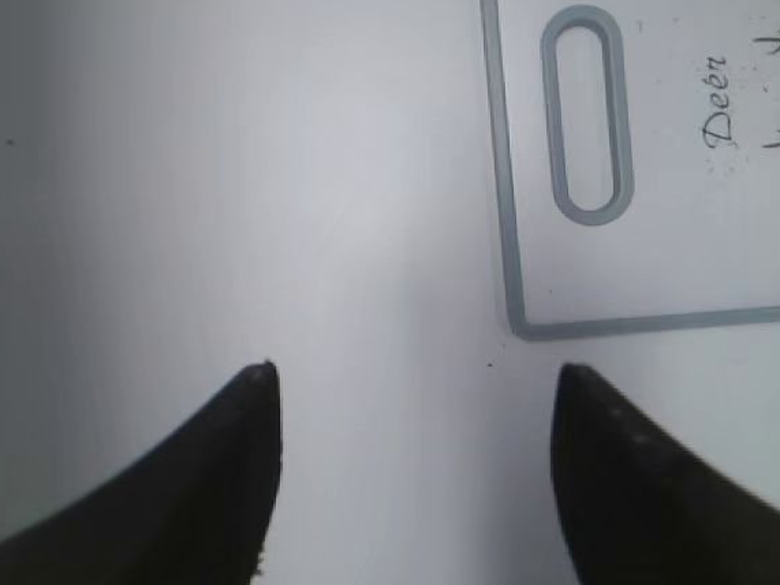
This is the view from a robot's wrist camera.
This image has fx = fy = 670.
forward fingertip travel left to the cutting board at pixel (x=721, y=230) - 22.2 centimeters.
